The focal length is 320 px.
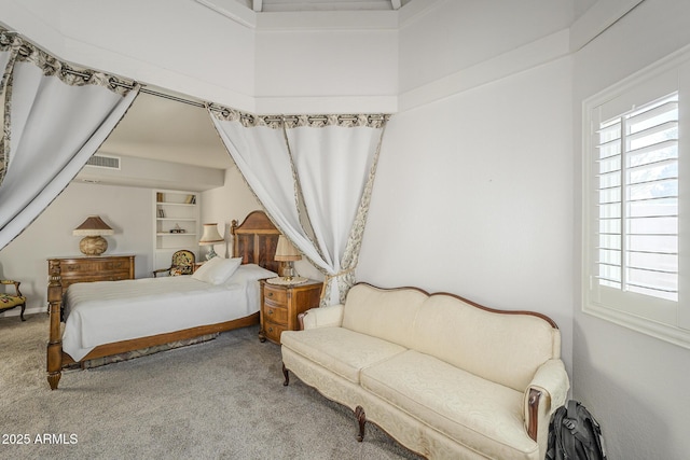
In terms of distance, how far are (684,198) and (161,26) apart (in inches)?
123

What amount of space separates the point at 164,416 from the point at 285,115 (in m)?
2.50

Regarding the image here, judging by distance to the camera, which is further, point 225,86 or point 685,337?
point 225,86

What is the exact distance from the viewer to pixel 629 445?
59.1 inches

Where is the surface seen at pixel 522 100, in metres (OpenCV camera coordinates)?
(1.16, -0.85, 2.07)

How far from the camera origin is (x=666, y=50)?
1327mm

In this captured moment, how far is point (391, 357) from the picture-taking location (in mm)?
2148

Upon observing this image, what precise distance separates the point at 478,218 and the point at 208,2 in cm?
263

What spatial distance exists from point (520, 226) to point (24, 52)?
3024 millimetres

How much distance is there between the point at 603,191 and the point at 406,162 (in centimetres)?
144

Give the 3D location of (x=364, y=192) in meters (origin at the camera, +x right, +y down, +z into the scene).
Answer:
(0.19, -0.36, 2.99)

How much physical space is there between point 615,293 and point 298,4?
3.15m

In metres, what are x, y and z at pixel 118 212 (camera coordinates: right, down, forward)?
(-4.08, -0.31, 5.69)

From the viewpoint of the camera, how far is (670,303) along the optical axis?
132 cm

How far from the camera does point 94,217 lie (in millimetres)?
5344

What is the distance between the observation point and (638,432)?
57.3 inches

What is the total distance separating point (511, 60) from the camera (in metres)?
2.11

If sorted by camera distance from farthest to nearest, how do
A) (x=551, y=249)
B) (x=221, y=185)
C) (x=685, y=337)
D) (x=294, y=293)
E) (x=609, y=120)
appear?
1. (x=221, y=185)
2. (x=294, y=293)
3. (x=551, y=249)
4. (x=609, y=120)
5. (x=685, y=337)

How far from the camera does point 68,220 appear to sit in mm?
5258

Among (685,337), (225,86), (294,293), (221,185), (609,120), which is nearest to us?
(685,337)

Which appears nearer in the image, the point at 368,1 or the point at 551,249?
the point at 551,249

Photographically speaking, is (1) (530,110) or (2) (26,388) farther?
(2) (26,388)

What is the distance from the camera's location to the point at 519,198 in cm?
208
